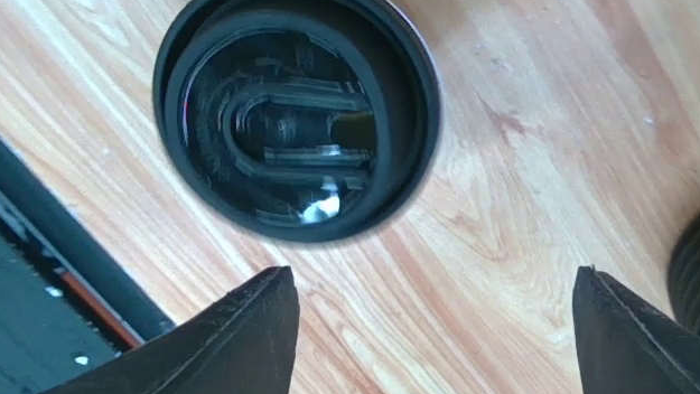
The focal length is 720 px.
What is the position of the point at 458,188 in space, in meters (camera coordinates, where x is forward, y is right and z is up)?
(0.334, 0.051, 0.004)

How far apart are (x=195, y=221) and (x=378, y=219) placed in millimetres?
159

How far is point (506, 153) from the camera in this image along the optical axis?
323mm

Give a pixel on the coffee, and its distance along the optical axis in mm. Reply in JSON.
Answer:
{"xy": [296, 125], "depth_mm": 215}

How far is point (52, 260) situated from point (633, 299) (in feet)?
1.125

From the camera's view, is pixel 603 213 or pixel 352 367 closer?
pixel 603 213

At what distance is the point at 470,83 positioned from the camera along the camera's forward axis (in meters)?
0.311

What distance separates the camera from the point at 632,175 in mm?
318

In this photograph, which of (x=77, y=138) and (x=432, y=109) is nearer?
(x=432, y=109)

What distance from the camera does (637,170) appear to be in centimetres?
31.6

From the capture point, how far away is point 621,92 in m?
0.302

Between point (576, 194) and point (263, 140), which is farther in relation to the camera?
point (576, 194)

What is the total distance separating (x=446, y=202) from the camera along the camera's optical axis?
338 mm

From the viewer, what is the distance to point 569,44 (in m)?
0.297

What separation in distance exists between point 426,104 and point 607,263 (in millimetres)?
170

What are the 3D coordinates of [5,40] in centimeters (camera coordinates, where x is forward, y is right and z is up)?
(33.6, -15.0, 6.9)

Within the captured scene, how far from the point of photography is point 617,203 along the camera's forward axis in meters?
0.325

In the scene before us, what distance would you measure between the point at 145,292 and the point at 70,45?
13.3 centimetres
